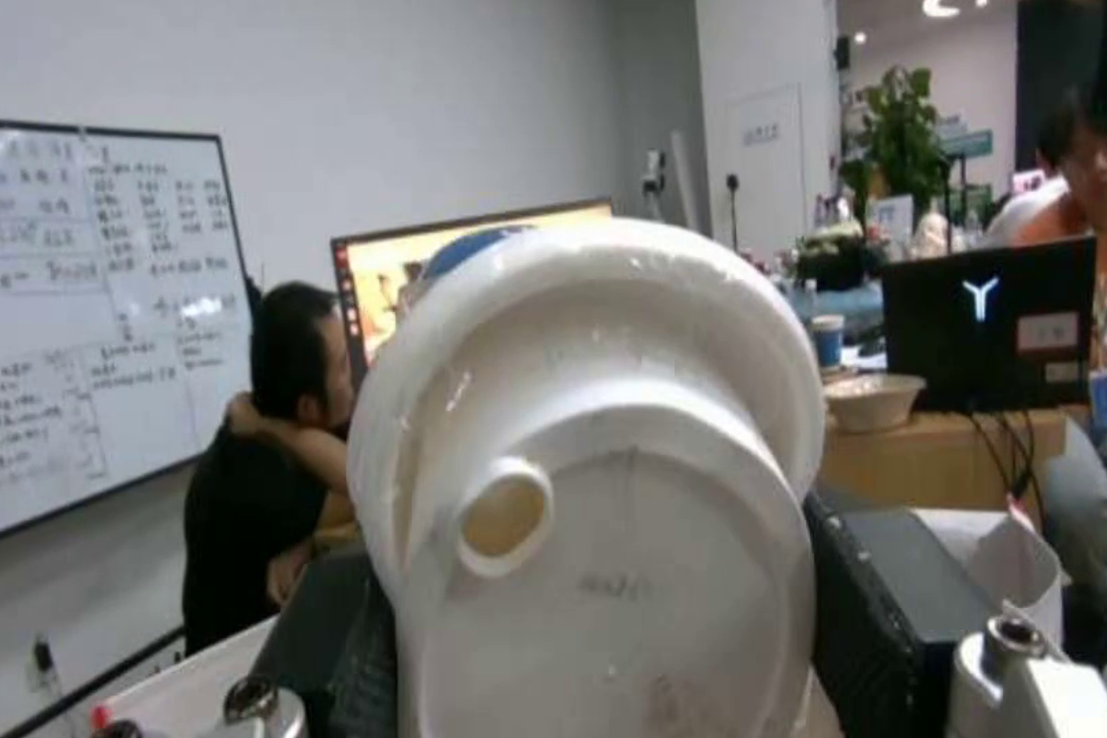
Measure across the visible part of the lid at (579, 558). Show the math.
True span ≈ 6.5 cm
Endpoints: (378, 579), (809, 536)
Span in pixels = √((809 − 378)² + (579 − 536)²) = 433 px
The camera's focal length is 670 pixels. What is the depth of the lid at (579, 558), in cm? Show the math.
Distance = focal length × true span ÷ span in pixels = 670 × 6.5 ÷ 433 = 10.1 cm
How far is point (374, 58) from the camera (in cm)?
319.0
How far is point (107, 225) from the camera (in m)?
2.092
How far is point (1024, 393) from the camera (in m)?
1.270
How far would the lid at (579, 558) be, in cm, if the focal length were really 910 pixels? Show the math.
Distance = focal length × true span ÷ span in pixels = 910 × 6.5 ÷ 433 = 13.7 cm
